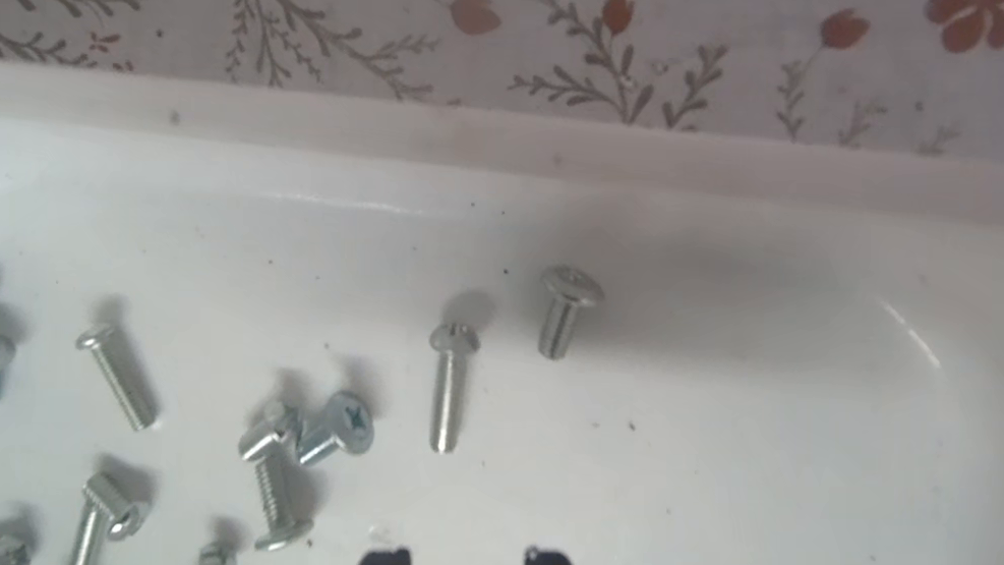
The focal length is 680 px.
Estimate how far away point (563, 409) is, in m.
0.14
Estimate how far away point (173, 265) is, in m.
0.14
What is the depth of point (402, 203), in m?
0.14
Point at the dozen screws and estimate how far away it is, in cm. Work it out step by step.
Location: (117, 376)
Endpoints: (91, 329), (153, 422)
Size in pixels = sqrt((153 - 91)^2 + (422 - 329)^2) = 112 px
Real size: about 2.3 cm
Depth = focal length * real size / size in pixels = 680 * 2.3 / 112 = 14.0 cm
